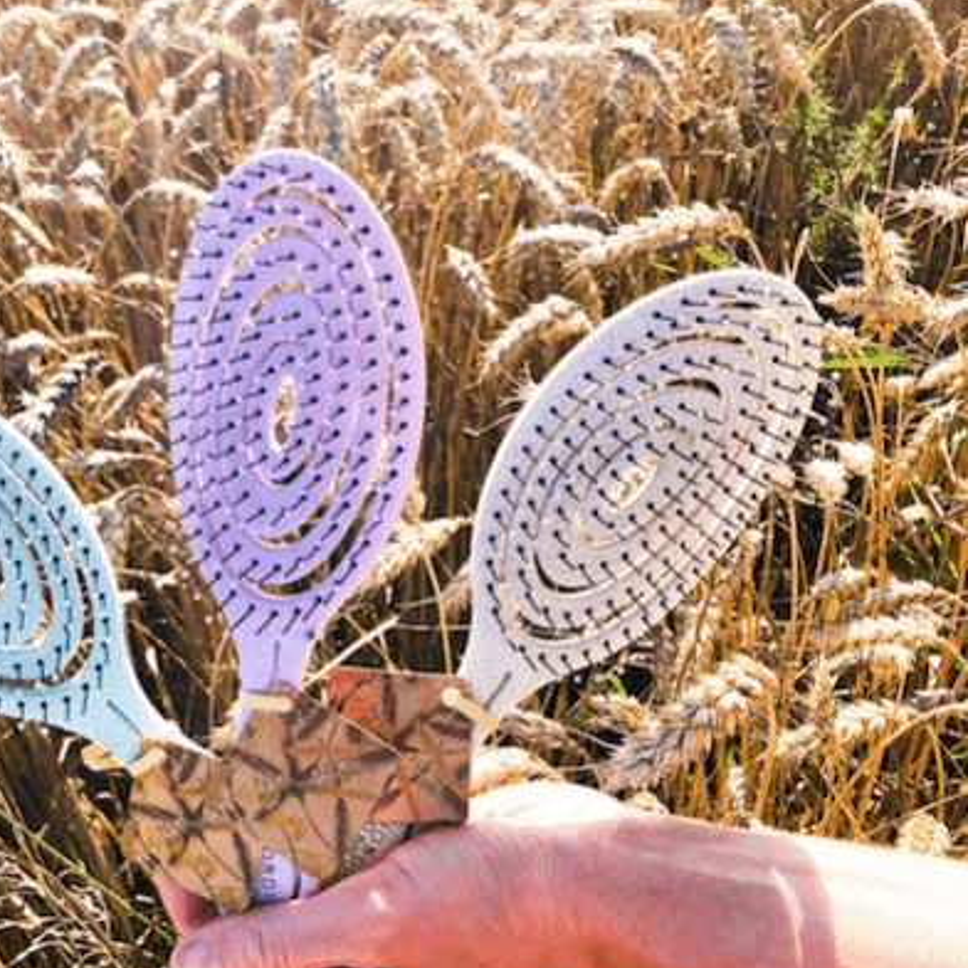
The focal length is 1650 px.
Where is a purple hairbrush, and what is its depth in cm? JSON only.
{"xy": [295, 411], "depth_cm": 45.8}
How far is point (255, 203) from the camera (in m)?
0.457
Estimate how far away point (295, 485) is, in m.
0.458
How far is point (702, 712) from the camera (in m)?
0.443
